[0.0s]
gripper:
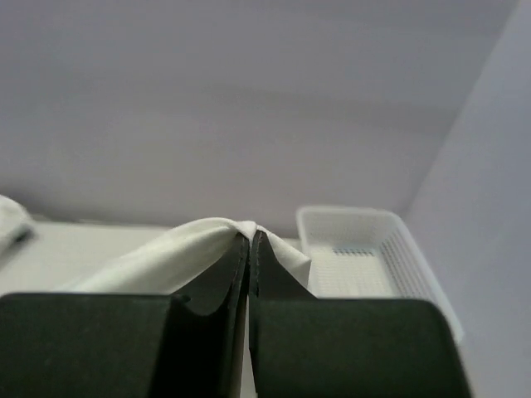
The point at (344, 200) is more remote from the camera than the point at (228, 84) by 191 millimeters.
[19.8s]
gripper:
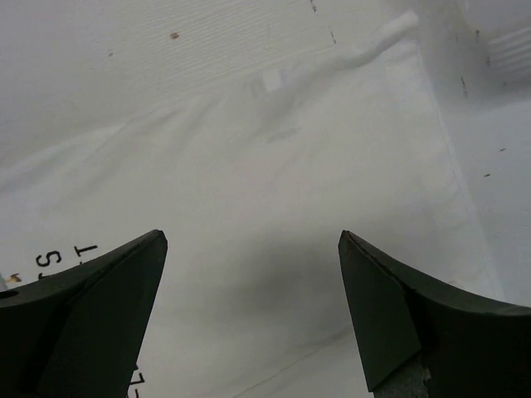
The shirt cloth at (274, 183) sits 256 millimeters from the camera.
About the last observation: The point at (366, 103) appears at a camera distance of 249 millimeters.
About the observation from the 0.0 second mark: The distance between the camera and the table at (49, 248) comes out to 723 millimeters.
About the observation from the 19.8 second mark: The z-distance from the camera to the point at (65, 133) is 269 millimeters.
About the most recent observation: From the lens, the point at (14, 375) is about 64 millimeters away.
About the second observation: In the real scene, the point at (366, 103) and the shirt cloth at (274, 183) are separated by 94 millimeters, point to point.
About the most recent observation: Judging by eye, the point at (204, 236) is 261 millimeters from the camera.
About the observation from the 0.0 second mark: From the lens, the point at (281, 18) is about 533 millimeters away.
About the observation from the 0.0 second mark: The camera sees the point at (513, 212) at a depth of 502 millimeters.
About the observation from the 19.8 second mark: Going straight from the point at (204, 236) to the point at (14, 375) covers 197 millimeters.
